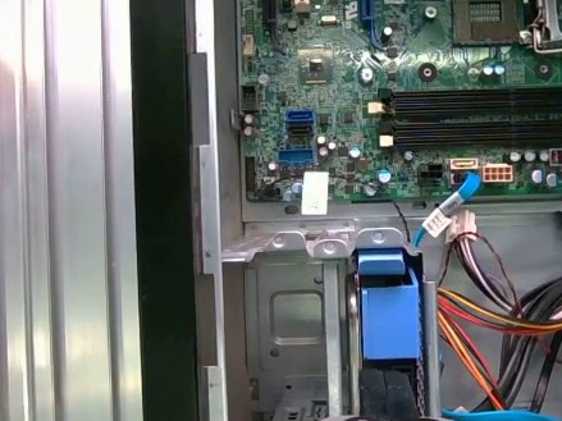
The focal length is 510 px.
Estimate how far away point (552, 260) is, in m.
0.334
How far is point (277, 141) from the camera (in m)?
0.322
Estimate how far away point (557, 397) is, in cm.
33.6
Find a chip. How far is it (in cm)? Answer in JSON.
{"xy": [484, 5], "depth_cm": 32.2}
